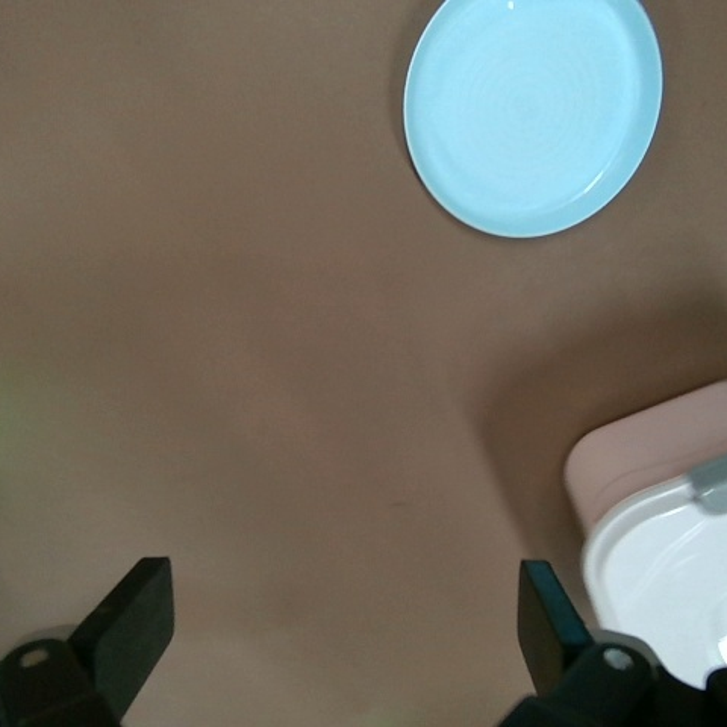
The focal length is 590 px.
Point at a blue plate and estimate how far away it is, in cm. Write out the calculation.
Pixel: (533, 94)
Opposite edges: (405, 118), (656, 118)
Size in the image = 656 − 405 = 251 px
Real size ≈ 18.5 cm
Distance = focal length × real size ÷ size in the image = 590 × 18.5 ÷ 251 = 43.5 cm
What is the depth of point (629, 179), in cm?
45.9
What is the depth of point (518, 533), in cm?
59.3
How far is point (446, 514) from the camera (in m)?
0.581
